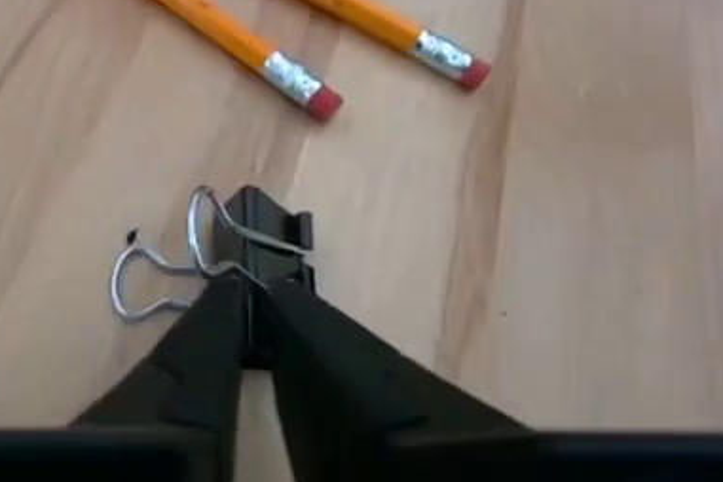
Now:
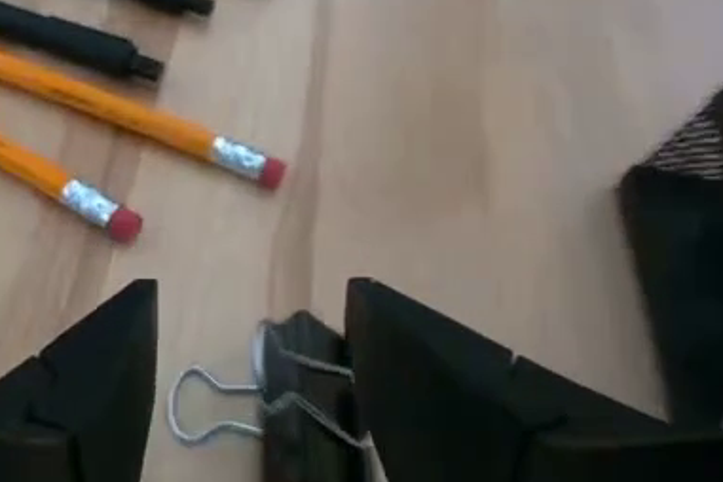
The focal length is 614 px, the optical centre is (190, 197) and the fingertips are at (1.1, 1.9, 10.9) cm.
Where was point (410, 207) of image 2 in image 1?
[607, 138]
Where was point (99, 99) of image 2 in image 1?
out of view
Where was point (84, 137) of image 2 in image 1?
[279, 15]
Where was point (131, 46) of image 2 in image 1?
out of view
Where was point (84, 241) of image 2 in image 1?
[279, 117]
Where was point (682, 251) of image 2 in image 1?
out of view
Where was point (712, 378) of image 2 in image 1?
out of view
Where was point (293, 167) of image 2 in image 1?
[492, 74]
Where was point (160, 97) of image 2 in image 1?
out of view
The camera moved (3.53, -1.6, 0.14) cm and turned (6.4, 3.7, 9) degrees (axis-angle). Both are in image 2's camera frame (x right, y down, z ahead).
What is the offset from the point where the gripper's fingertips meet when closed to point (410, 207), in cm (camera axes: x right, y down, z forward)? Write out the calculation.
In image 1: (607, 138)
Lens distortion: small
Without the rotation = (607, 138) rotated by (-6.4, -3.7, -9) degrees = (540, 149)
Shift in x = 540 - 410 = 130 px
Pixels from centre = 540 - 190 = 350 px
Depth = (focal length * move right - pixels from centre * move ahead) / shift = (614 * 3.53 - 350 * 0.14) / 130 = (2167.42 - 49) / 130 = 2118.42 / 130 = 16.3 cm
Right of the camera = (x - centre x) * depth / focal length = (410 - 190) * 16.3 / 614 = 5.8 cm
Down from the camera = (y - centre y) * depth / focal length = (207 - 197) * 16.3 / 614 = 0.3 cm
From the fingertips = (right, down, depth) - fingertips = (5.8, 0.3, 16.3) - (1.1, 1.9, 10.9) = (4.7, -1.6, 5.4) cm
Would closing now pinch that exact spot? no
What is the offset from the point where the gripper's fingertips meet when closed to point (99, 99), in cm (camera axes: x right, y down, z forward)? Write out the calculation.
In image 1: out of view, so can't triangulate
Depth ≈ 16.5 cm
Right of the camera = (x - centre x) * depth / focal length = (99 - 190) * 16.5 / 614 = -2.4 cm
Down from the camera = (y - centre y) * depth / focal length = (99 - 197) * 16.5 / 614 = -2.6 cm
From the fingertips = (right, down, depth) - fingertips = (-2.4, -2.6, 16.5) - (1.1, 1.9, 10.9) = (-3.5, -4.5, 5.6) cm
Would closing now pinch that exact spot? no
